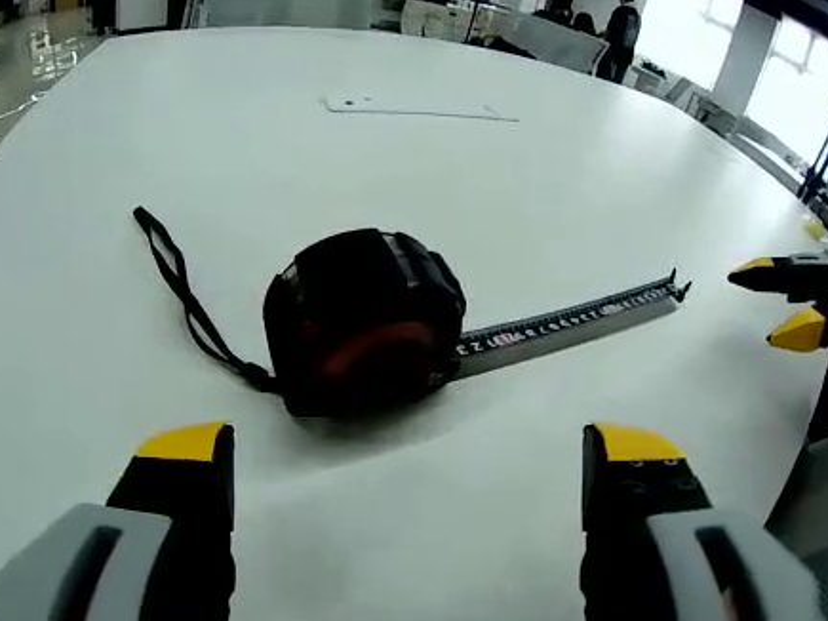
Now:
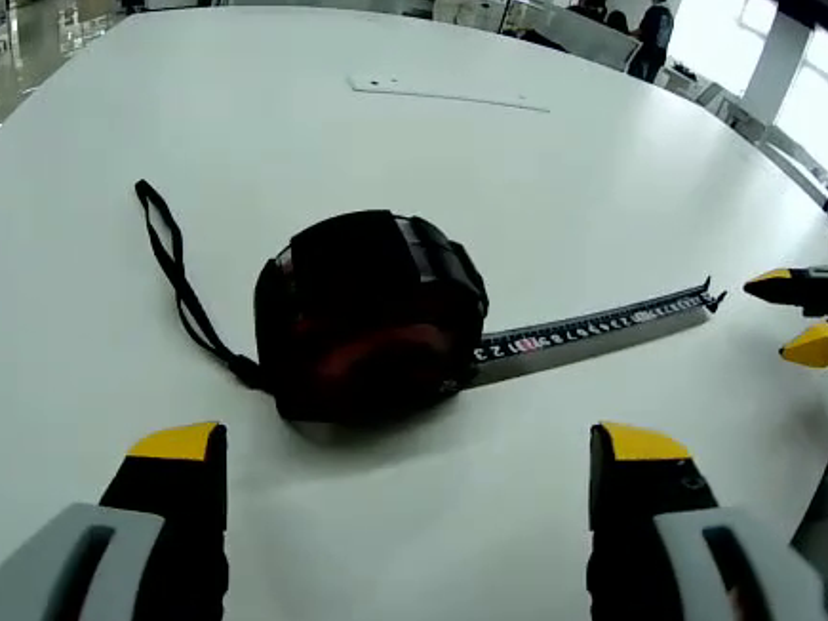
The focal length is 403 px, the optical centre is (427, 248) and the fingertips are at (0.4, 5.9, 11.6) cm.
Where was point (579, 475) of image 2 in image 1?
[571, 474]
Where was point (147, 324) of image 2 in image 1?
[150, 336]
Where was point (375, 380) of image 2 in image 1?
[372, 375]
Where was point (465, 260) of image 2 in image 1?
[443, 266]
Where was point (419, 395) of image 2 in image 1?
[410, 388]
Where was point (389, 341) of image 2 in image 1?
[383, 339]
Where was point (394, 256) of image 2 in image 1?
[384, 267]
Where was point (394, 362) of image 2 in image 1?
[388, 358]
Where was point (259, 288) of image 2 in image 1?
[268, 301]
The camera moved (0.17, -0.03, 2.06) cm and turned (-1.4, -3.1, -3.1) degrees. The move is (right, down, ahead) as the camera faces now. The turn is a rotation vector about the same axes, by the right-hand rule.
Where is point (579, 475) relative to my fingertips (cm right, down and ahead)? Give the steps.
Match in image 1: (571, 474)
Lens distortion: too large to triangulate
Depth: about 15.8 cm
Right of the camera: about 7.2 cm
Down from the camera: about 10.7 cm
From the fingertips = (right, down, depth) - fingertips = (7.2, 10.7, 15.8) - (0.4, 5.9, 11.6) = (6.8, 4.8, 4.2) cm
If I closed now, would that point be between the fingertips? no
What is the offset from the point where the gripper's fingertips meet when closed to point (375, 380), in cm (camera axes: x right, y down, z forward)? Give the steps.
Match in image 1: (372, 375)
Lens distortion: small
Without the rotation = (372, 375) rotated by (1.4, 3.1, 3.1) degrees = (388, 361)
Parallax in y = 361 - 380 = -19 px
Pixels from centre = 361 - 248 = 113 px
Depth = (focal length * move down - pixels from centre * move ahead) / parallax = (403 * (-0.03) - 113 * 2.06) / (-19) = (-12.09 - 232.78) / (-19) = -244.87 / (-19) = 12.9 cm
Right of the camera: about -1.7 cm
Down from the camera: about 4.4 cm
From the fingertips = (right, down, depth) - fingertips = (-1.7, 4.4, 12.9) - (0.4, 5.9, 11.6) = (-2.1, -1.5, 1.3) cm
If I closed now, would that point be between the fingertips? maybe
